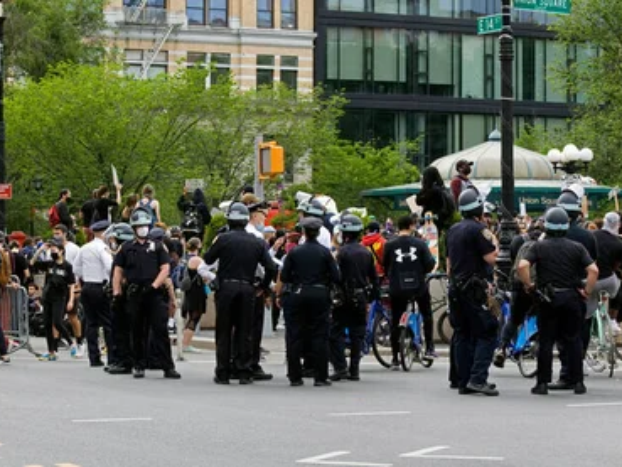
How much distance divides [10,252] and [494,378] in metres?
11.1

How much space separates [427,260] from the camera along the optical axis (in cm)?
2175

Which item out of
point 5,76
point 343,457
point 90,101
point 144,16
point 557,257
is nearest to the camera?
point 343,457

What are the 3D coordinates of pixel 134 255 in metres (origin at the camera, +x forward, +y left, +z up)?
(21.48, 1.99, -0.25)

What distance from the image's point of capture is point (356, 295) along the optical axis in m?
20.7

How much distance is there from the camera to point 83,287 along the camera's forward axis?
23.7 meters

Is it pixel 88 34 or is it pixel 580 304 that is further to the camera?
pixel 88 34

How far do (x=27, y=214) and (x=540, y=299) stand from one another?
123 ft

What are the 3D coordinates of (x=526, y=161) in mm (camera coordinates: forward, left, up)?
(41326, -4686, 1574)

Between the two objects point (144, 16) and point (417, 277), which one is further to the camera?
point (144, 16)

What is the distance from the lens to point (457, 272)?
18595mm

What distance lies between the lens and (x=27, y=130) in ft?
172

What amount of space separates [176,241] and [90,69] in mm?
28658

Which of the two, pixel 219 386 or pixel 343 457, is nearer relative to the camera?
pixel 343 457

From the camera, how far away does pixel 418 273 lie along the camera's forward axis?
21660 mm

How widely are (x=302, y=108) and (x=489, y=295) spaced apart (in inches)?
1941

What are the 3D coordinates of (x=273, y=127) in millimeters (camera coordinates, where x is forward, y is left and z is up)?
(66768, 1299, 3721)

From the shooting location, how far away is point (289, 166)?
68.1 m

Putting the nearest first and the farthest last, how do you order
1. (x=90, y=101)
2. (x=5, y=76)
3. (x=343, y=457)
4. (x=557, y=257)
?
1. (x=343, y=457)
2. (x=557, y=257)
3. (x=90, y=101)
4. (x=5, y=76)

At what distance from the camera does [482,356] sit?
60.2 ft

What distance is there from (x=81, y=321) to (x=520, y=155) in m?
15.7

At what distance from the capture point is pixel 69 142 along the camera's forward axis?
52.1 metres

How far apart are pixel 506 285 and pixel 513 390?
14.0 feet
